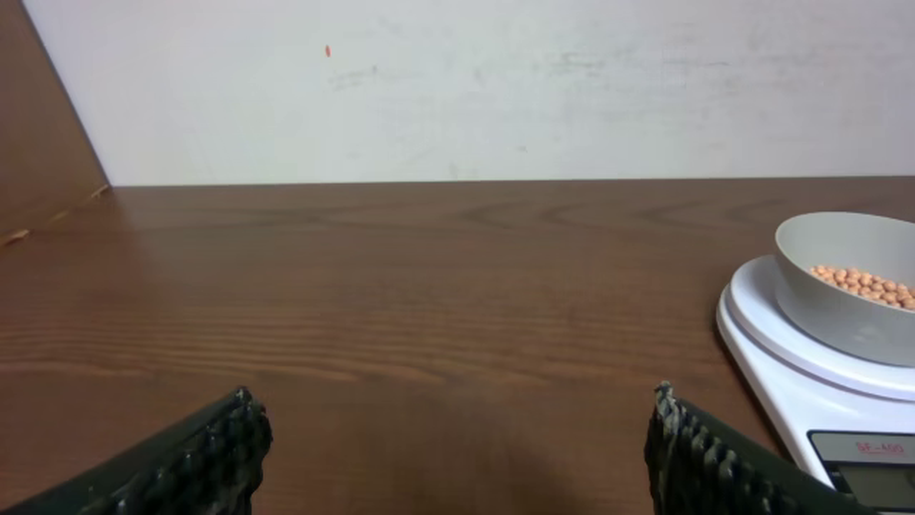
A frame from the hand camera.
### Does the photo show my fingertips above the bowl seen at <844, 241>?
no

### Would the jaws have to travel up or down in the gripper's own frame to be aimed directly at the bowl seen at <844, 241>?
down

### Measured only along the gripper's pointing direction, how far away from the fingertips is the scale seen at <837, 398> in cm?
13.1

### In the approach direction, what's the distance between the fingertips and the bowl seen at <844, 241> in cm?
23.2

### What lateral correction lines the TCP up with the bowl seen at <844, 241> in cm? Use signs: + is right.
+27.5

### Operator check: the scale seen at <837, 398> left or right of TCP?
right

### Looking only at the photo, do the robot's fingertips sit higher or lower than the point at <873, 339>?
lower

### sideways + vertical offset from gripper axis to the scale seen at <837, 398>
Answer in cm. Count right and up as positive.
[+21.5, -11.6]

